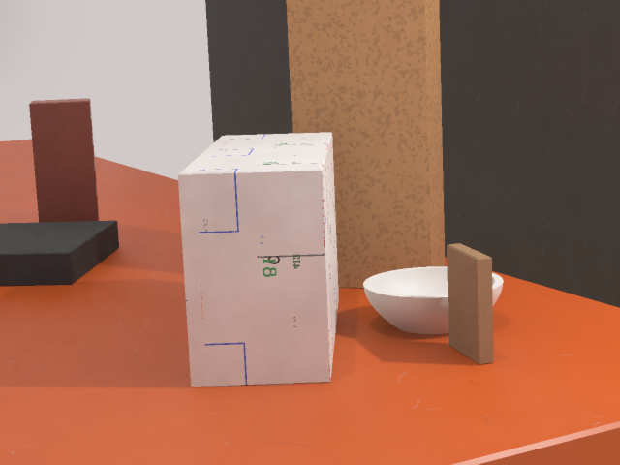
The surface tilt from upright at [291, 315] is 0°.
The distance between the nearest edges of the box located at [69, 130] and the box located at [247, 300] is 26.0 centimetres.
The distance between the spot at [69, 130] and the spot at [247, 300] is 44.6 centimetres.
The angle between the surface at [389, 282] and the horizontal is 72°.
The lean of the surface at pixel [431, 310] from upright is 25°.
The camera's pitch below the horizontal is 10°.
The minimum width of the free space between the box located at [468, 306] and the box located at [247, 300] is 6.5 centimetres.
